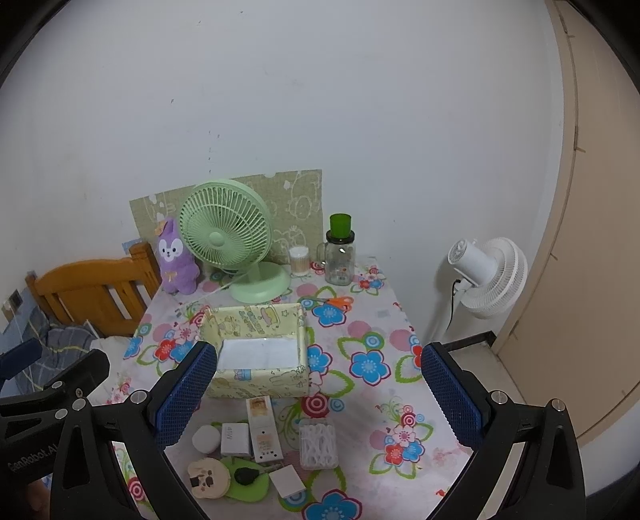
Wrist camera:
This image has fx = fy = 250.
Find the distance between the surface at <202, 203> and the camera.
=> 42.3 centimetres
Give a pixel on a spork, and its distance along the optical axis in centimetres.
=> spork not visible
The white fan — depth?
=> 65.2 centimetres
Tell me how far it is between the surface at <311, 319> and the surface at <402, 439>.
=> 33.6 centimetres
